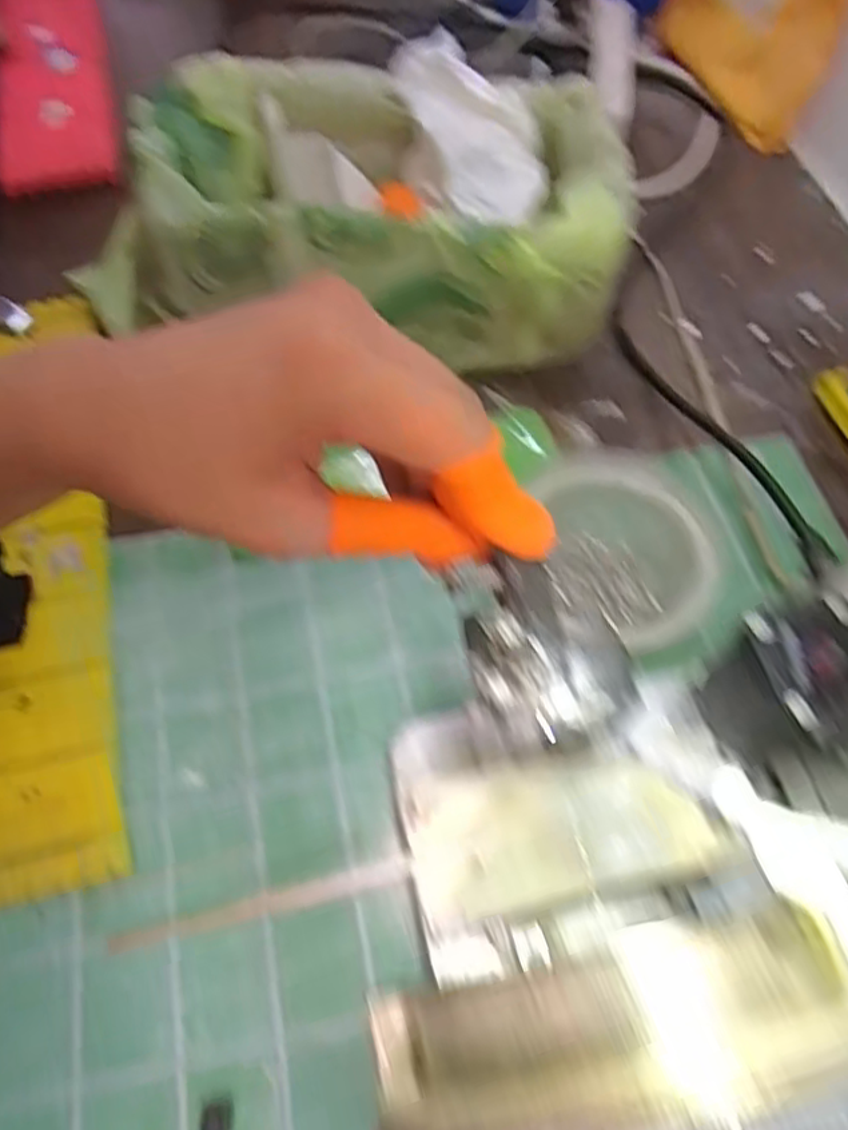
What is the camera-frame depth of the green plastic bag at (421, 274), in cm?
44.5
